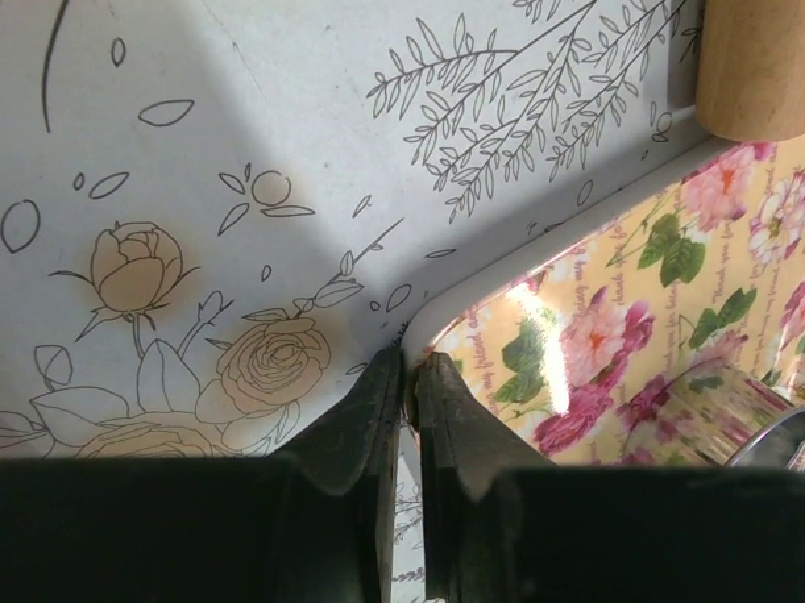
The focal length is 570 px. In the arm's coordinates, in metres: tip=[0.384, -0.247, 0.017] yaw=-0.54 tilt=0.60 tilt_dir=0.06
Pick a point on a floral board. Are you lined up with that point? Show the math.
Floral board: pixel (652, 274)
Spot straight below the gripper: (405, 354)
Offset right in the image ≈ 0.086 m
Offset up in the image ≈ 0.004 m
Image right, in the arm's axes = (cos(yaw), sin(yaw)) = (cos(-0.54), sin(-0.54)) = (0.858, -0.514)
Image up, in the arm's axes = (-sin(yaw), cos(yaw)) = (0.514, 0.858)
Move = offset right · image right + offset up · image up = 0.086 · (0.858, -0.514) + 0.004 · (0.514, 0.858) = (0.076, -0.041) m
New position = tip + move = (0.384, -0.247) + (0.076, -0.041) = (0.460, -0.288) m
Length of the move = √(0.076² + (-0.041)²) = 0.086 m
Lined up (within 0.02 m)? 0.086 ≥ 0.02, so no
